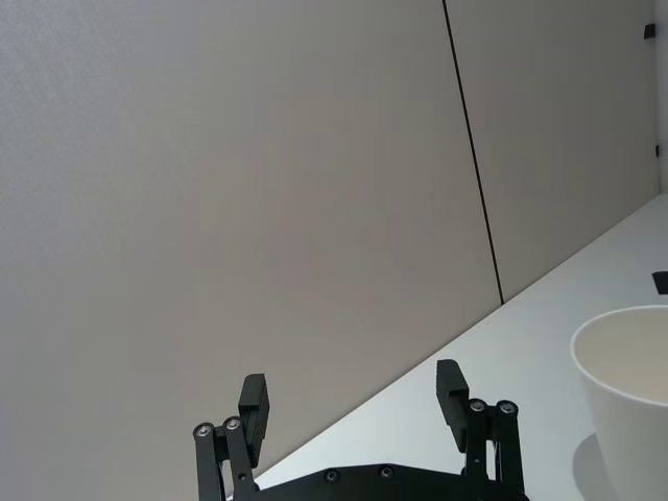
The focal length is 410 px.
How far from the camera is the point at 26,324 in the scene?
0.264 m

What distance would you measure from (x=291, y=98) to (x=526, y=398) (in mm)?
329

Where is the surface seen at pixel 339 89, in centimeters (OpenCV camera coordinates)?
(0.3, -13.6, 36.1)

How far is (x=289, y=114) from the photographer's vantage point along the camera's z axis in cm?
34.0

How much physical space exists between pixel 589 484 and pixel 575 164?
414 mm

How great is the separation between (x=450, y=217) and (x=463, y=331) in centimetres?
13.6

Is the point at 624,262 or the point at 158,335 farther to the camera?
the point at 624,262

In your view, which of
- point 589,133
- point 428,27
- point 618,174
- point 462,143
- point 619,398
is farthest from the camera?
point 618,174

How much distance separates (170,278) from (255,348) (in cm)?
9.2

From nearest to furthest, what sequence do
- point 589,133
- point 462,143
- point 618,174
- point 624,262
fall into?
point 462,143 → point 624,262 → point 589,133 → point 618,174

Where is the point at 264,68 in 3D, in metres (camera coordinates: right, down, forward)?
(-0.057, -0.140, 0.325)

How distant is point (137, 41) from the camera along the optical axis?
0.280 metres

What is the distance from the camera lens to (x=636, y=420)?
0.190 metres

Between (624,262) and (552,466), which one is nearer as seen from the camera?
(552,466)

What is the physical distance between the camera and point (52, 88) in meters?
0.259

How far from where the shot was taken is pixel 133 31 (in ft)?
0.911

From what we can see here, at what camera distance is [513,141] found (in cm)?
48.2

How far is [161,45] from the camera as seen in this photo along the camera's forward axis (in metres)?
0.287

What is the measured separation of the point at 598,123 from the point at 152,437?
649mm

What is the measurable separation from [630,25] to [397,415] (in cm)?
62.6

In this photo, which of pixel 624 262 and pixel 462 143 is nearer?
pixel 462 143

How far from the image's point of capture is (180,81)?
0.971 feet

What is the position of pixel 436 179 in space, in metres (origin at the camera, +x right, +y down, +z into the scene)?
(0.105, -0.068, 0.429)
